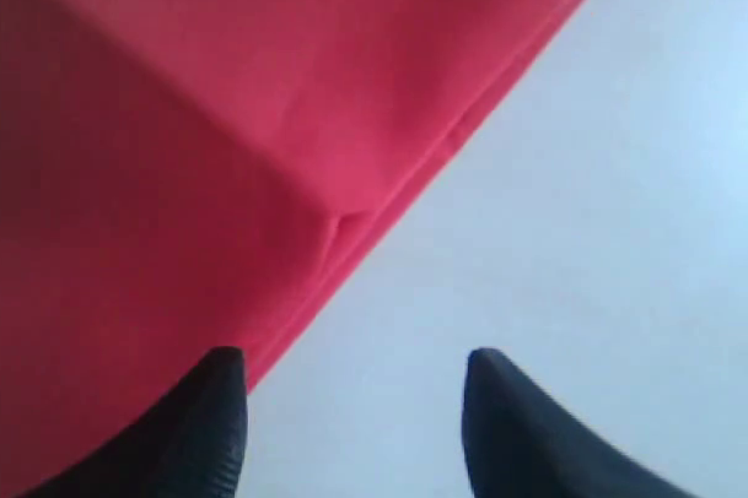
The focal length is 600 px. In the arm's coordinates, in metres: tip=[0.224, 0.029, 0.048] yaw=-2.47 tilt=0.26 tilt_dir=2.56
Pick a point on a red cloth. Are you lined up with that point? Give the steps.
Red cloth: at (146, 200)
Where the gripper would land: (342, 246)
Gap right in the picture ≈ -0.049 m
Gap up in the picture ≈ 0.016 m
Picture right, in the arm's axes = (cos(yaw), sin(yaw)) = (cos(-2.47), sin(-2.47)) = (-0.783, -0.622)
Picture up, in the arm's axes = (-sin(yaw), cos(yaw)) = (0.622, -0.783)
Move = gap right × picture right + gap up × picture up = -0.049 × (-0.783, -0.622) + 0.016 × (0.622, -0.783) = (0.048, 0.018) m
Target = tip + move = (0.224, 0.029) + (0.048, 0.018) = (0.272, 0.047) m
Distance to move = √(0.048² + 0.018²) = 0.051 m
Lined up (within 0.02 m)? 0.051 ≥ 0.02, so no
